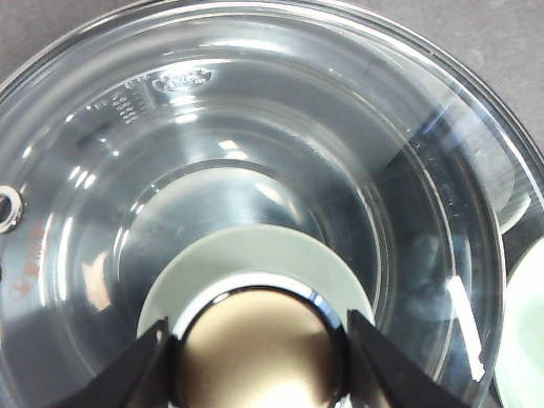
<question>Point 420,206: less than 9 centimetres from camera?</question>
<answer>No.</answer>
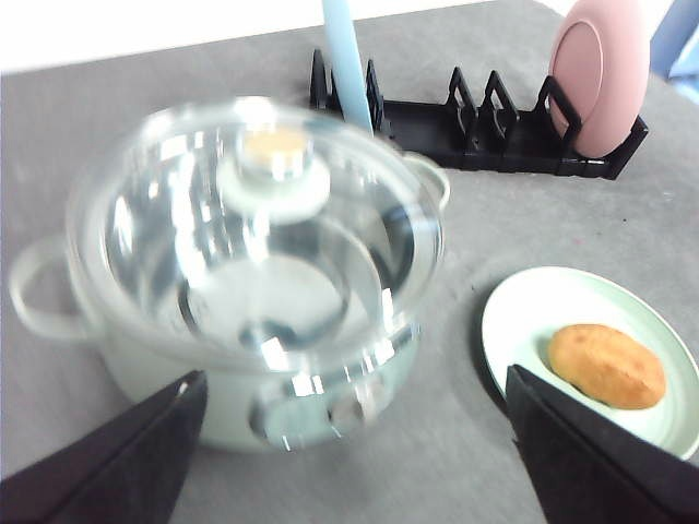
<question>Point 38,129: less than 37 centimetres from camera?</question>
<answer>No.</answer>
